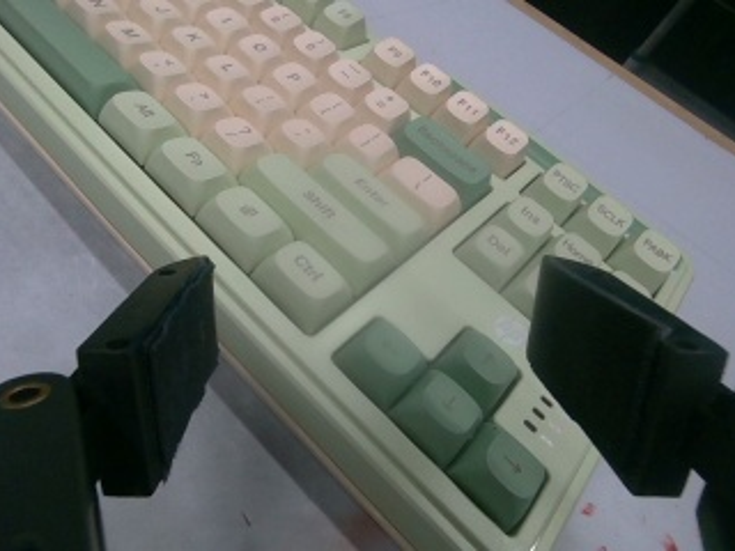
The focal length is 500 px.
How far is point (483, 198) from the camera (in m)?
0.174
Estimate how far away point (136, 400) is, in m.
0.066
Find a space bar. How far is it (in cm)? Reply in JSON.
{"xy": [72, 58], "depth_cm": 15.3}
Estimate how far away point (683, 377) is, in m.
0.067
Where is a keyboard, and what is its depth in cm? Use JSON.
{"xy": [272, 145], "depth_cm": 15.9}
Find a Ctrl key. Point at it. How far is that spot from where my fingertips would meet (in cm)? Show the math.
Where the fingertips would meet: pixel (373, 304), depth ~ 11.2 cm
Ctrl key: pixel (297, 276), depth ~ 12.8 cm
Ahead = object depth - fingertip depth = 12.8 - 11.2 = 1.6 cm
Right of the fingertips ~ -1.8 cm
Down from the fingertips ~ -0.6 cm
Distance = sqrt(ahead**2 + right**2 + down**2) = sqrt(1.6**2 + (-1.8)**2 + (-0.6)**2) = 2.5 cm
